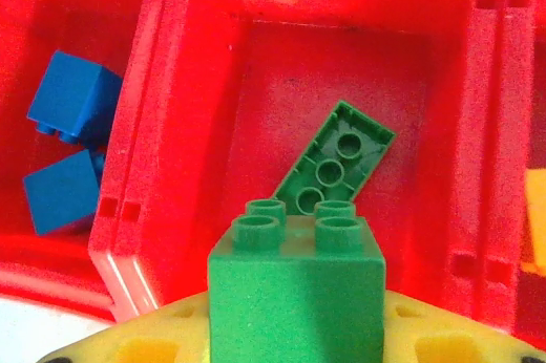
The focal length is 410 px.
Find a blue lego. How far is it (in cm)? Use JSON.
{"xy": [76, 99], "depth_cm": 21.0}
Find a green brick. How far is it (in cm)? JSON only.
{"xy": [297, 285], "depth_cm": 6.8}
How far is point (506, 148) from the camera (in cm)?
12.8
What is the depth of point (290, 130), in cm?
22.0
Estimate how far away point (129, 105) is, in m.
0.155
